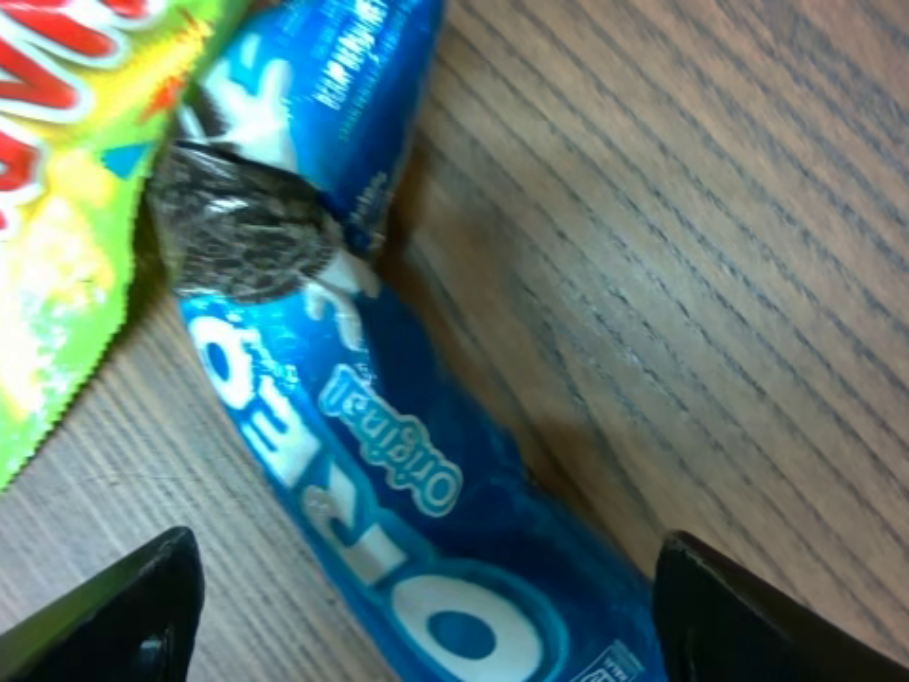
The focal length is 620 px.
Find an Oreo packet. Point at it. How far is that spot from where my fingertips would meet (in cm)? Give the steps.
Where the fingertips would meet: at (423, 563), depth ≈ 9.5 cm
Oreo packet: at (491, 593), depth ≈ 10.5 cm
Ahead = object depth - fingertip depth = 10.5 - 9.5 = 1.0 cm
Right of the fingertips ≈ 1.2 cm
Down from the fingertips ≈ 0.9 cm
Straight-line distance = √(ahead² + right² + down²) = √(1.0² + 1.2² + 0.9²) = 1.8 cm
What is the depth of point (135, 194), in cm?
11.5
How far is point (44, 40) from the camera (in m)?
0.101
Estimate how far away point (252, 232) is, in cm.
9.6
